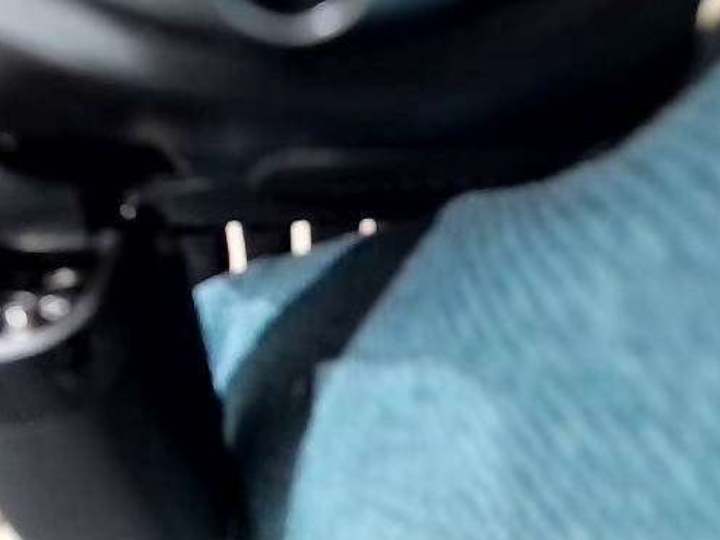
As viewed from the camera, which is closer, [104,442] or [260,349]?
[104,442]

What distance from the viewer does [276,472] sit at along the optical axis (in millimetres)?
84

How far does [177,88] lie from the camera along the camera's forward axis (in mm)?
47

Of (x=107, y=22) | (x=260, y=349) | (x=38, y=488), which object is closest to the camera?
(x=107, y=22)

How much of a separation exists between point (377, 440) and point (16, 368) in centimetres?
5.4

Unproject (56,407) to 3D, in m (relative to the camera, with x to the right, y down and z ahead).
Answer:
(-0.042, 0.019, 0.057)

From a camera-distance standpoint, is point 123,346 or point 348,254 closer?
point 123,346

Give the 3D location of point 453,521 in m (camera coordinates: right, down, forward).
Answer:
(0.014, 0.038, 0.065)

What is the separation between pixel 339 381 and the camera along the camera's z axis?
0.078 meters

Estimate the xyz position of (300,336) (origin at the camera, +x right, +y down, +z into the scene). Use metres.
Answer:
(-0.012, 0.013, 0.087)

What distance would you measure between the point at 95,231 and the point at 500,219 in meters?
0.057

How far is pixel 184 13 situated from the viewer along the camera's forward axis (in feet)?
0.144

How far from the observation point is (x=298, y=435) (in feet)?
0.269

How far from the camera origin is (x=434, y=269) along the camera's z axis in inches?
2.82

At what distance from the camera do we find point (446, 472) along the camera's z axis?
66mm

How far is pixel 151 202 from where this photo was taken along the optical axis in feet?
0.230

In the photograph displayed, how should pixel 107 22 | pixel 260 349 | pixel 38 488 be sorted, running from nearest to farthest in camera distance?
pixel 107 22, pixel 38 488, pixel 260 349

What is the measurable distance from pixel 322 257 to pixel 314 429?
34mm

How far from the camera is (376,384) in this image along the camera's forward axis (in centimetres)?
7.4

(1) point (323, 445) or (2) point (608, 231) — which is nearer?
(2) point (608, 231)

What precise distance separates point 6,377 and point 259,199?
0.044 metres

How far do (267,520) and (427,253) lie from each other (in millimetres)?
63

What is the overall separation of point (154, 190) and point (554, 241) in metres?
0.057
